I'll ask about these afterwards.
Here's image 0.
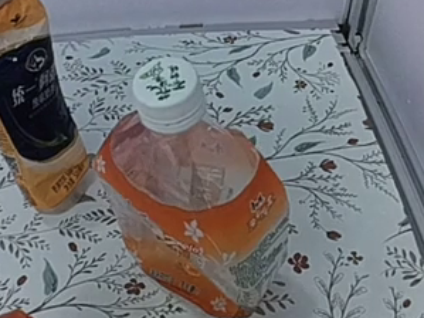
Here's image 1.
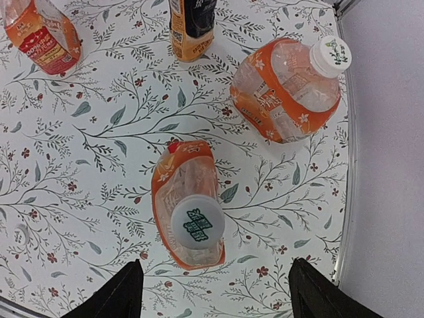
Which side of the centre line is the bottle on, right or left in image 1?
Right.
